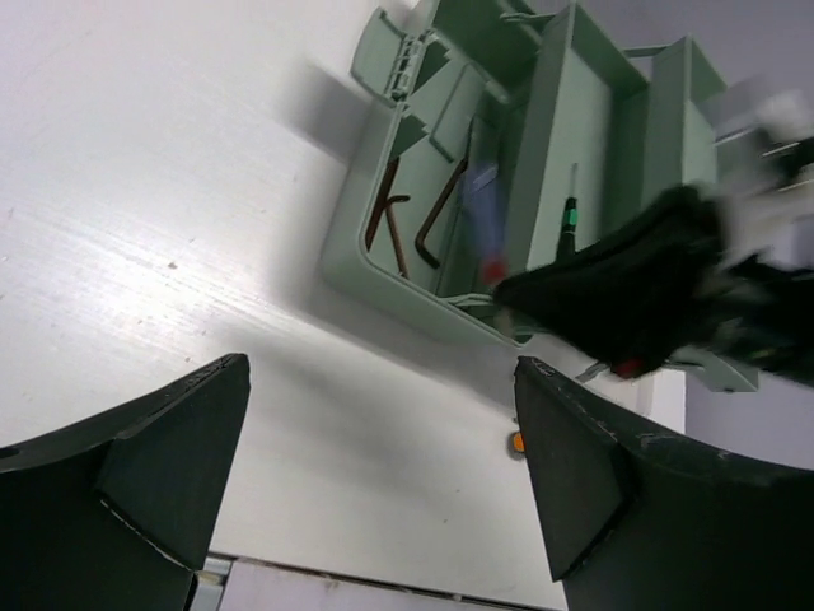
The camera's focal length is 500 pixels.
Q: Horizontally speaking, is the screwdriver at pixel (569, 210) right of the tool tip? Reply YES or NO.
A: YES.
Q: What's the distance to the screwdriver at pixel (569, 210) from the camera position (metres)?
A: 0.533 m.
